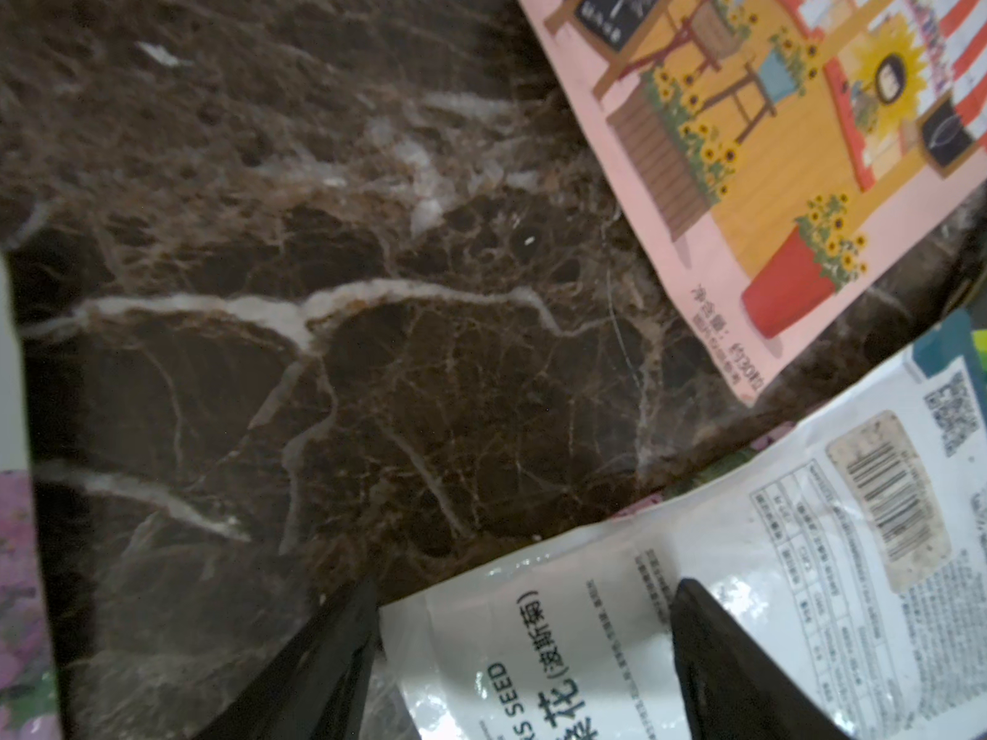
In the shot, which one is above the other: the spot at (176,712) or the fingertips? the fingertips
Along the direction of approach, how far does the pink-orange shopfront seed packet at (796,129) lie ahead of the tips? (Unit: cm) 5.6 cm
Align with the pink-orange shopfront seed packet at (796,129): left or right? right
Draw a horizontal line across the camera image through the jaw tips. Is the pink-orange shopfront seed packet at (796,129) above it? yes
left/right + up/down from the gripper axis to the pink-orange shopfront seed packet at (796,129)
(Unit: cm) right by 7.0 cm / up by 9.1 cm
